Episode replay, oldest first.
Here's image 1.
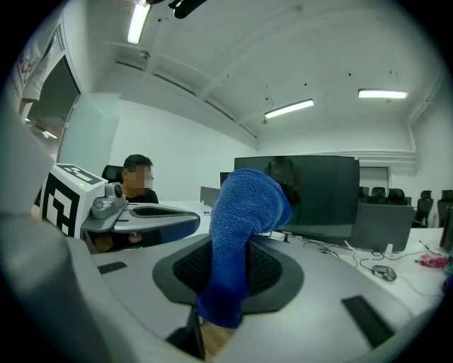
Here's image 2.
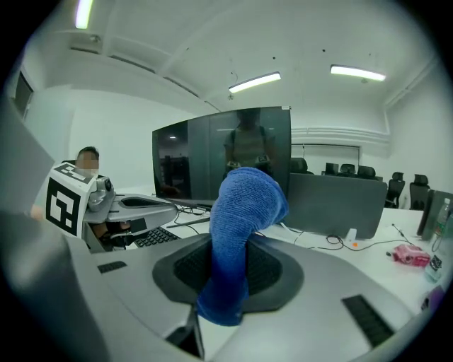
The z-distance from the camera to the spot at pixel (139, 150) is 5 ft.
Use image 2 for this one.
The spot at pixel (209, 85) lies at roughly 8 ft from the camera.
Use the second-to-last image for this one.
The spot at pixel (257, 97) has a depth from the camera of 8 ft.
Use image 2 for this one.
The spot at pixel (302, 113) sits 7 ft from the camera.
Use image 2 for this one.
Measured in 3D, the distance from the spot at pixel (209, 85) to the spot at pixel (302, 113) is 9 ft.
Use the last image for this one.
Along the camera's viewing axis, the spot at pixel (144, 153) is 6 ft out.
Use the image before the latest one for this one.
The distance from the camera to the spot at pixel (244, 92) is 7 ft.
